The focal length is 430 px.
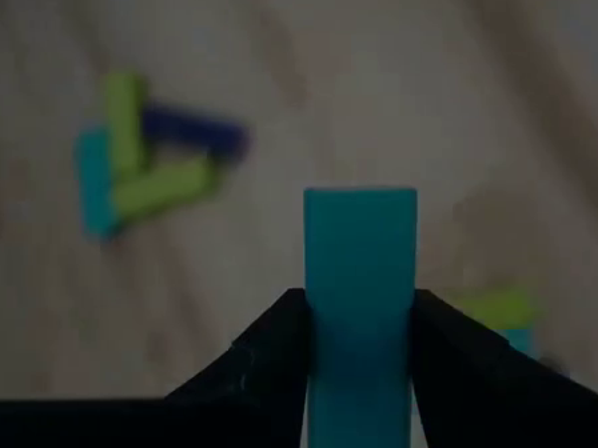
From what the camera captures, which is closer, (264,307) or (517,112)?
(517,112)

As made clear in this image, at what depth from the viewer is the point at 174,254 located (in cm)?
31.2

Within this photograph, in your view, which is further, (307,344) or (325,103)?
(325,103)

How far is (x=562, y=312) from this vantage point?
0.248 meters

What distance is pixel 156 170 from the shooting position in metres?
0.314

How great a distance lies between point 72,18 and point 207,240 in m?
0.203

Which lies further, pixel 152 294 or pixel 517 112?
pixel 152 294

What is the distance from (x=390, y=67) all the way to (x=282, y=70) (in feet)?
0.236

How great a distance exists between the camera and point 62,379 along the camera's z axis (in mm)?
334

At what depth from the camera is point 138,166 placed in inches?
12.02

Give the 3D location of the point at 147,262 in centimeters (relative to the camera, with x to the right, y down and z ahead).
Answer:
(-10.9, 2.8, 31.7)

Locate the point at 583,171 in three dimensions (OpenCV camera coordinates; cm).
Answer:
(16.7, -3.1, 24.7)

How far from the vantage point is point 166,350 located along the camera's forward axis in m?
0.312

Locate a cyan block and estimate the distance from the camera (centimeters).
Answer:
(362, 248), 9.4 centimeters

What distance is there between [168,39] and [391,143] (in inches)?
7.00

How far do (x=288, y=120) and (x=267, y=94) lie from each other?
0.024m

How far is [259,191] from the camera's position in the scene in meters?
0.297

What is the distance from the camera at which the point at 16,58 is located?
349 millimetres
